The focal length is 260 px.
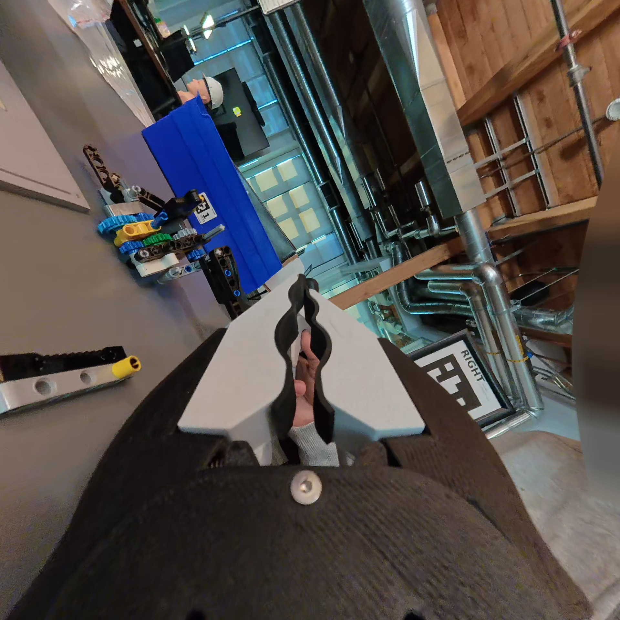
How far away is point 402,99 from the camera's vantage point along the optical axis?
98.99 inches

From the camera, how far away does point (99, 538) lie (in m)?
0.047

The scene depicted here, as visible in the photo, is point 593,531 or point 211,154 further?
point 211,154

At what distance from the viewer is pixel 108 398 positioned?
0.375ft

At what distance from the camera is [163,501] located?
4.8 centimetres

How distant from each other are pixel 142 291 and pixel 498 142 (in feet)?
12.246

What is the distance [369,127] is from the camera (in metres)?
4.213

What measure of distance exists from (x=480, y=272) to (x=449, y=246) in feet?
2.482

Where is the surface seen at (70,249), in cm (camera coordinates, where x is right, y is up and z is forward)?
(-12.4, 3.1, 13.4)

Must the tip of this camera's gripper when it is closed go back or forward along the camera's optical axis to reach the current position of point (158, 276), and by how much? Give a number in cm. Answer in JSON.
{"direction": "forward", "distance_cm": 5.1}

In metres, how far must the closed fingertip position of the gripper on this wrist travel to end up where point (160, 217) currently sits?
0.110

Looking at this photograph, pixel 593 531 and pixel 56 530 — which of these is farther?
pixel 593 531

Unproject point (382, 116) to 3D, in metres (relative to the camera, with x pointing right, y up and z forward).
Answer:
(1.056, 2.801, 3.770)

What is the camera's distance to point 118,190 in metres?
0.181

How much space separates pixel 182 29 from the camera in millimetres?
2559

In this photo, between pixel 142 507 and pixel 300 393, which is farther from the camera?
pixel 300 393

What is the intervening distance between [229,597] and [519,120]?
3523 millimetres

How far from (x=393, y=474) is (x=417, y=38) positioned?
329.2 centimetres

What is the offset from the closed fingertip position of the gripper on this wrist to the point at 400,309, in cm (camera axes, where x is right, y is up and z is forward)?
(159.4, -0.6, 440.8)

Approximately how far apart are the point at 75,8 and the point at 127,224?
37.2 centimetres

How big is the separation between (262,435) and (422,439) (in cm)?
4.0

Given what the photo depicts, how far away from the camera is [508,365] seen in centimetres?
260.5

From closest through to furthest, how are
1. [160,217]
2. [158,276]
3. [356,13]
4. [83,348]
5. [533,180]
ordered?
[83,348] < [160,217] < [158,276] < [533,180] < [356,13]

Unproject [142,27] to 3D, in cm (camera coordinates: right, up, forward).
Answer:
(-114.7, 193.8, 178.5)

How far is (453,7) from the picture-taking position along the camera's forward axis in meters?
2.562

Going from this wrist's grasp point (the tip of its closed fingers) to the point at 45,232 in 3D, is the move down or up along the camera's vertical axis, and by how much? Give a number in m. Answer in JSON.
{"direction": "up", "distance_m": 0.022}

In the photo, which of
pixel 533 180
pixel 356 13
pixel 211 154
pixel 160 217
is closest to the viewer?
pixel 160 217
